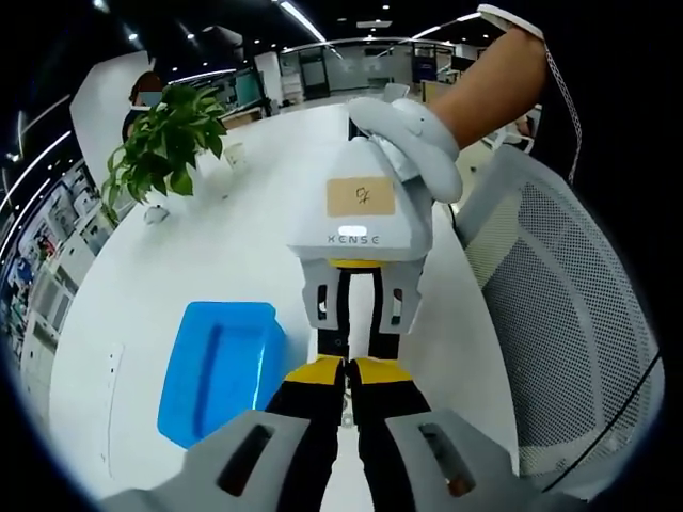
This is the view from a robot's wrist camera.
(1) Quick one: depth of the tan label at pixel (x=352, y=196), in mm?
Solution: 84 mm
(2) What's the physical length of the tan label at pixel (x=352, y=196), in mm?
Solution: 25 mm
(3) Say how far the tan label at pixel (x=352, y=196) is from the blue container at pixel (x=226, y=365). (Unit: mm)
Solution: 245 mm
